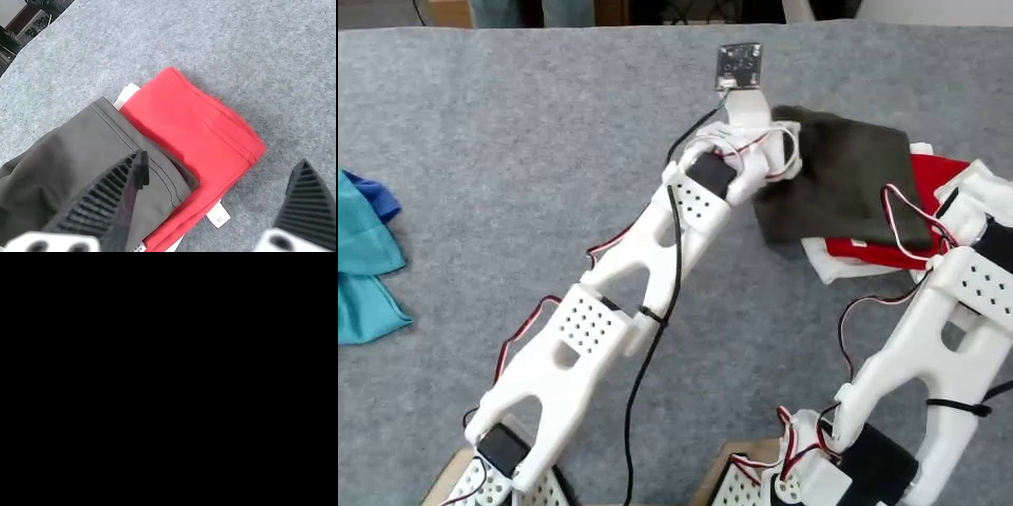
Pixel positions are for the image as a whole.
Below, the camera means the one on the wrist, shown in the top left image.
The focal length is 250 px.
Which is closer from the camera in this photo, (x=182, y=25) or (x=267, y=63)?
(x=267, y=63)

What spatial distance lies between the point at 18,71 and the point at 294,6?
38.8 cm

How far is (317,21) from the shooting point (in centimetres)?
28.2

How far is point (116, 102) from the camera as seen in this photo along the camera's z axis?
0.297 meters

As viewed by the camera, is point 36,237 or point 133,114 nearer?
point 36,237

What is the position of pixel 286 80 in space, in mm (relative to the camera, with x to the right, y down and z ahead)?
(126, -49, 271)

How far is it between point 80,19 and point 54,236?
14.93 inches

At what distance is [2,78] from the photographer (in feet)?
1.257

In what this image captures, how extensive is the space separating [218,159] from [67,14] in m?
0.340

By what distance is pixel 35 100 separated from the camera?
1.161ft

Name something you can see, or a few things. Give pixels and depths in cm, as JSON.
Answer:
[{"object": "red shirt", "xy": [195, 132], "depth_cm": 23.3}, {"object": "dark shirt", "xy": [63, 154], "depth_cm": 25.9}]

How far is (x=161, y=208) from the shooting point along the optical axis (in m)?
0.210

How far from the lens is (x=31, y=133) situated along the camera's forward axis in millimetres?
338

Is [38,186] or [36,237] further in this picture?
[38,186]

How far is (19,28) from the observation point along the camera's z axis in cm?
133.2

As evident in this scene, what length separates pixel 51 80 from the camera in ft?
1.176

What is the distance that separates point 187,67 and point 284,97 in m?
0.115

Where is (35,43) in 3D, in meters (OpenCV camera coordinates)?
(-0.206, -0.128, 0.388)
